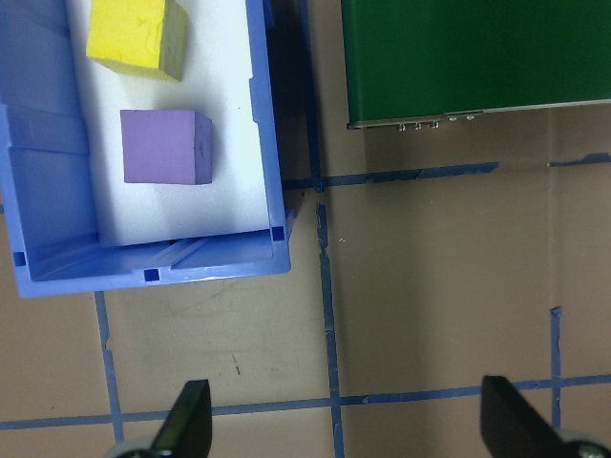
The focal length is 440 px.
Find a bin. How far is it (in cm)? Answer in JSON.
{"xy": [144, 272], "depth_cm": 32.2}
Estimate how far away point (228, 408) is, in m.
0.48
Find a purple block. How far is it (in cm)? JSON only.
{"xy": [164, 145], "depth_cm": 35.6}
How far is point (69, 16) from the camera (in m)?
0.40
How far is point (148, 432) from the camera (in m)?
0.49
